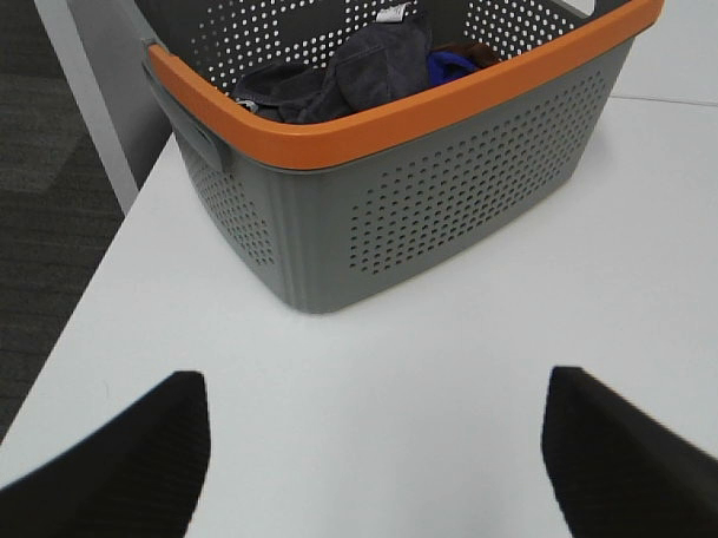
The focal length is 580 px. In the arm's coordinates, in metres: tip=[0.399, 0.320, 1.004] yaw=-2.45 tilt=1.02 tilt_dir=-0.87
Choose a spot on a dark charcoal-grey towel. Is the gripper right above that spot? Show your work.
Dark charcoal-grey towel: pixel (353, 71)
Where the gripper would land: below the image
Offset right in the image ≈ -0.017 m
Offset up in the image ≈ 0.380 m
Image right, in the arm's axes = (cos(yaw), sin(yaw)) = (cos(-2.45), sin(-2.45)) = (-0.770, -0.638)
Image up, in the arm's axes = (-sin(yaw), cos(yaw)) = (0.638, -0.770)
Move = offset right · image right + offset up · image up = -0.017 · (-0.770, -0.638) + 0.380 · (0.638, -0.770) = (0.256, -0.282) m
Goal = tip + move = (0.399, 0.320) + (0.256, -0.282) = (0.655, 0.038) m
Distance to move = √(0.256² + (-0.282)²) = 0.381 m
Lined up (within 0.02 m)? 0.381 ≥ 0.02, so no
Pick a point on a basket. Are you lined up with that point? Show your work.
Basket: pixel (316, 230)
Where the gripper would land: below the image
Offset right in the image ≈ -0.035 m
Offset up in the image ≈ 0.191 m
Image right, in the arm's axes = (cos(yaw), sin(yaw)) = (cos(-2.45), sin(-2.45)) = (-0.770, -0.638)
Image up, in the arm's axes = (-sin(yaw), cos(yaw)) = (0.638, -0.770)
Move = offset right · image right + offset up · image up = -0.035 · (-0.770, -0.638) + 0.191 · (0.638, -0.770) = (0.149, -0.125) m
Goal = tip + move = (0.399, 0.320) + (0.149, -0.125) = (0.548, 0.195) m
Distance to move = √(0.149² + (-0.125)²) = 0.194 m
Lined up (within 0.02 m)? 0.194 ≥ 0.02, so no
